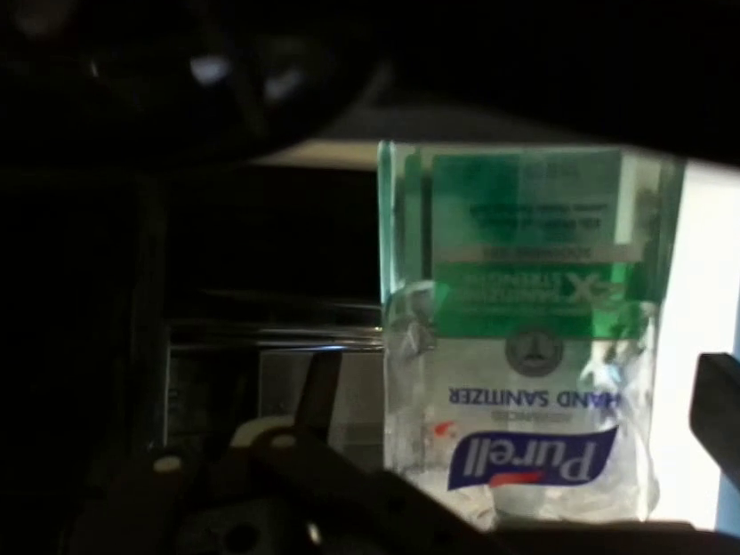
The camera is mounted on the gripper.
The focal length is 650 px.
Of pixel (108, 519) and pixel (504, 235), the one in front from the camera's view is pixel (108, 519).
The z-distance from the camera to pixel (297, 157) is twenty-one centimetres.
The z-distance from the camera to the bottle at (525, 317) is twelve centimetres.
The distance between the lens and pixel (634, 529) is nine centimetres.
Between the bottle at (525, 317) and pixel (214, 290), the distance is twelve centimetres.
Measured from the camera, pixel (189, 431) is thirty-five centimetres away.
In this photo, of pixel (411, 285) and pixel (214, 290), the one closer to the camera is pixel (411, 285).
